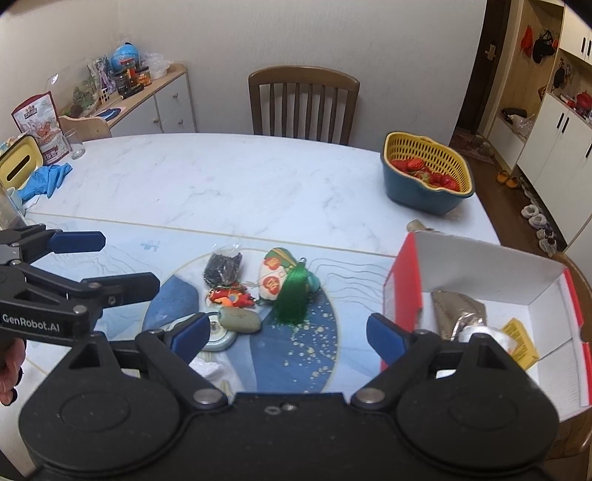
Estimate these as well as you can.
Guess how far the point at (367,461) is from the lens.
(A) 58 millimeters
(B) 23 millimeters
(C) 37 millimeters
(D) 93 millimeters
Answer: C
Guess how far the point at (446,88) is from the lens.
(A) 940 millimeters
(B) 1373 millimeters
Answer: A
Guess how far the point at (448,303) is from the lens.
(A) 305 millimeters
(B) 527 millimeters
Answer: A
Guess how far the point at (242,396) is from the lens.
(A) 57 millimeters
(B) 114 millimeters
(C) 41 millimeters
(D) 81 millimeters
Answer: A
Guess how far the point at (261,87) is from the lens.
(A) 1730 millimeters
(B) 1027 millimeters
Answer: B
